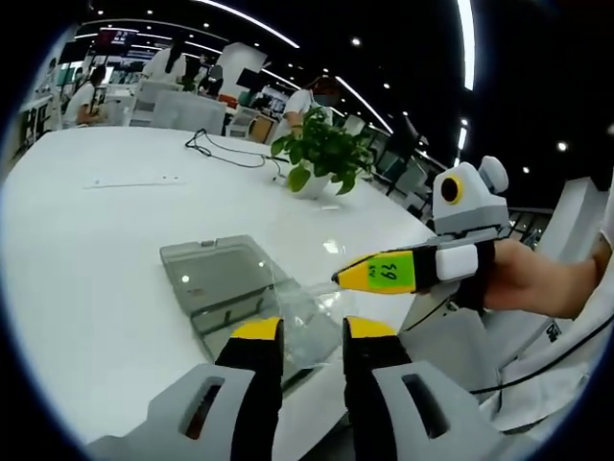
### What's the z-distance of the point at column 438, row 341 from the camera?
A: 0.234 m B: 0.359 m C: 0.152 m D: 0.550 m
A

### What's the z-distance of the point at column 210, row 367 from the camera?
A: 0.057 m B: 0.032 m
A

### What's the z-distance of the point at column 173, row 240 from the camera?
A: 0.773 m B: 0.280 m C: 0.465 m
B

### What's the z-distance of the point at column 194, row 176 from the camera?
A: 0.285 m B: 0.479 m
B

